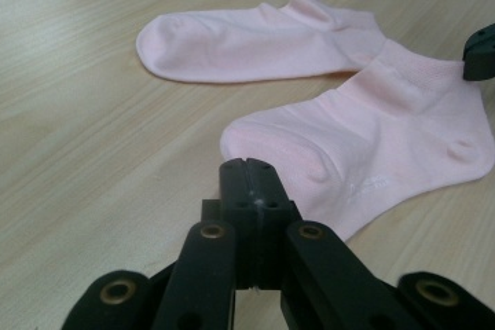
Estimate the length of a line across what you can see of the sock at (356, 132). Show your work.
Physical size ≈ 7.9 cm
Edges: (334, 89), (394, 204)
Size in the image = √((394 − 334)² + (204 − 89)²) = 130 px
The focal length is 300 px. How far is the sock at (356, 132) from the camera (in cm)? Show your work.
Depth = focal length × physical size / size in the image = 300 × 7.9 / 130 = 18.2 cm
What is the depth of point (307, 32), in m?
0.224
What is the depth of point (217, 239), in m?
0.069
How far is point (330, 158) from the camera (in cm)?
14.6
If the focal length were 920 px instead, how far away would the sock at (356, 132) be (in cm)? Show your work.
Depth = focal length × physical size / size in the image = 920 × 7.9 / 130 = 55.9 cm
